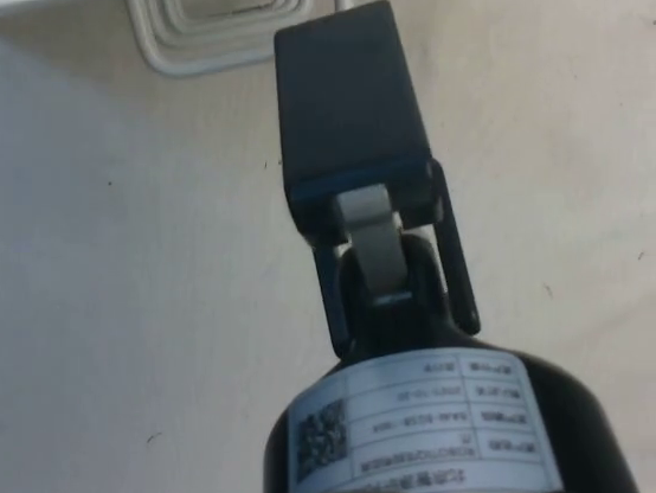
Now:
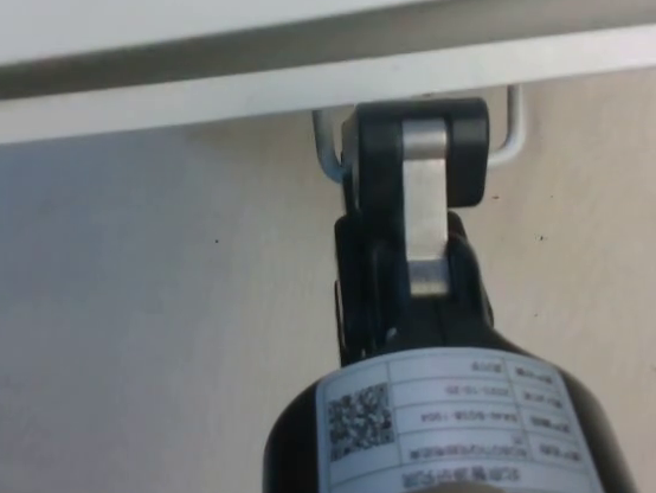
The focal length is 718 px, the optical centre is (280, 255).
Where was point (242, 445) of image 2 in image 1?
[153, 380]
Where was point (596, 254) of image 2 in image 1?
[486, 179]
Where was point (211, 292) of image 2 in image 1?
[109, 234]
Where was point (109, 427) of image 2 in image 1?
[18, 372]
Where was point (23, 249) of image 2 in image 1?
out of view
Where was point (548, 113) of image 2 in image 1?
[436, 39]
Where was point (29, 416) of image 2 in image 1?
out of view
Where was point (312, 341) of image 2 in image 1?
[215, 278]
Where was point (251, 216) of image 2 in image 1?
[143, 156]
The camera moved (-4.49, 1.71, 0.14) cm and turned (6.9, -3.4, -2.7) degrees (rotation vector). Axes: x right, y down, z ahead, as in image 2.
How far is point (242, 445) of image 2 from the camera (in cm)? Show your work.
Same point in image 1: (153, 380)
Lens distortion: small
With the camera's turn undone = (153, 380) rotated by (-6.9, 3.4, 2.7) degrees = (186, 465)
Parallax in x = 186 − 242 = -56 px
Pixels from centre = 186 − 280 = -94 px
Depth = (focal length × move right − pixels from centre × move ahead) / parallax = (718 × (-4.49) − (-94) × 0.14) / (-56) = (-3223.82 − (-13.16)) / (-56) = -3210.66 / (-56) = 57.3 cm
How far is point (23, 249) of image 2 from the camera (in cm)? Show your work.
Same point in image 1: out of view, so can't triangulate
Estimated depth ≈ 54.8 cm
